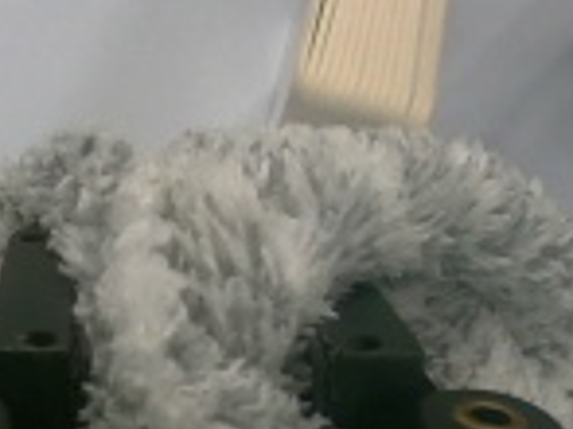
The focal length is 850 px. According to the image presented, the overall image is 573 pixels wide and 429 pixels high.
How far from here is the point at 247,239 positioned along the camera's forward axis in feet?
0.308

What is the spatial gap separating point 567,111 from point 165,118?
0.442 ft

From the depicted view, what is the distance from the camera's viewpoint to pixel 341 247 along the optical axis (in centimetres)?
9.9

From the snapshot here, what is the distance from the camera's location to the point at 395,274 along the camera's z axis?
106 mm

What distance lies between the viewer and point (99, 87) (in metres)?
0.268

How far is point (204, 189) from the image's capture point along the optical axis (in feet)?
0.320

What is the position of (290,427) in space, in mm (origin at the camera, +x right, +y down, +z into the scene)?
(0, 21, 83)

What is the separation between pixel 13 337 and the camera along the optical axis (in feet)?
0.259

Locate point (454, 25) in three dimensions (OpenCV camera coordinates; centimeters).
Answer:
(5.6, -6.6, 32.4)

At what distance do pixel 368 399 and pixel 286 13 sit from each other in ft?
0.790

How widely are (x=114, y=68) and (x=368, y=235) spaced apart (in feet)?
0.632

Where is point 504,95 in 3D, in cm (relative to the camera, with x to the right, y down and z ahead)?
(7.0, -3.8, 30.6)

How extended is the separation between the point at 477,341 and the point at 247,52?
0.191 meters

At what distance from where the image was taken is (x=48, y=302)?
0.087 metres

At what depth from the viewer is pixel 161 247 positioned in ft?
0.301

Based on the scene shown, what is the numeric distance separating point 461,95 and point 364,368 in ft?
0.750

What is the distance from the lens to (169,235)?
9.3 centimetres
